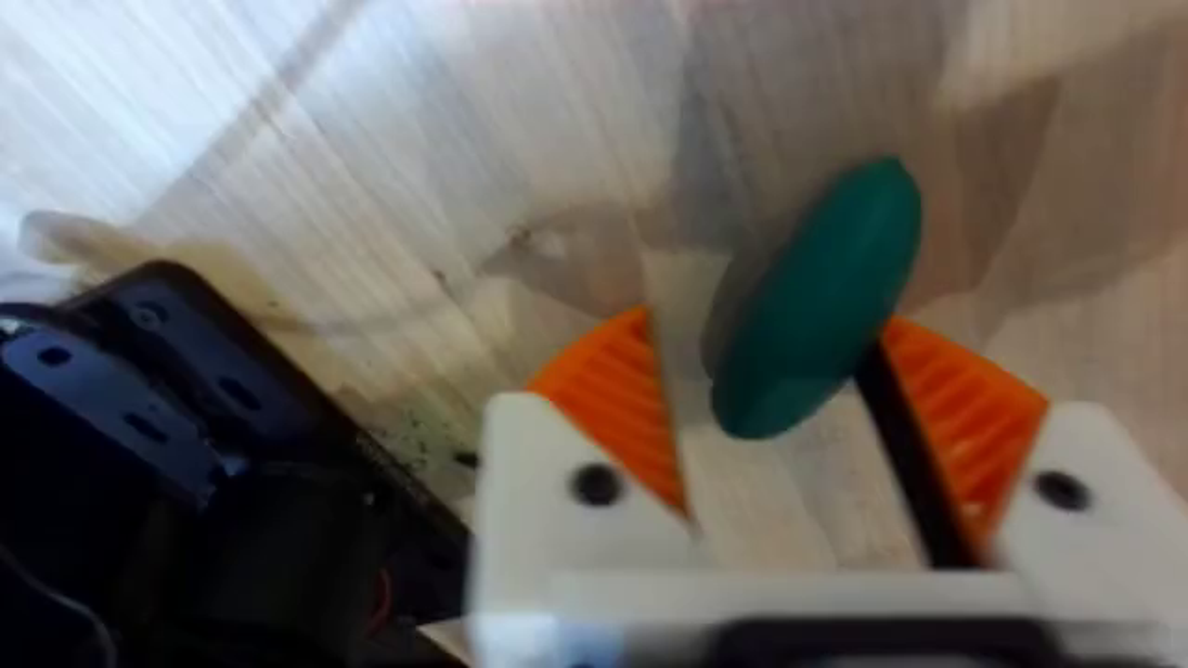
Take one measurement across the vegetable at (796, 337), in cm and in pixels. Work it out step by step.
True size ≈ 8.6 cm
Edge pixels: (730, 435), (909, 175)
Size in pixels = √((909 − 730)² + (435 − 175)²) = 316 px
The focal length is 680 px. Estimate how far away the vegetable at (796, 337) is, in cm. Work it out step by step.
Distance = focal length × true size / size in pixels = 680 × 8.6 / 316 = 18.5 cm
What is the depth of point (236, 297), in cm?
20.2
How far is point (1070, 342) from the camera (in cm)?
20.3
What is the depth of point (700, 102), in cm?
16.7
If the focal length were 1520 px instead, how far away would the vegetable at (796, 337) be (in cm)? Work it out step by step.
Distance = focal length × true size / size in pixels = 1520 × 8.6 / 316 = 41.4 cm
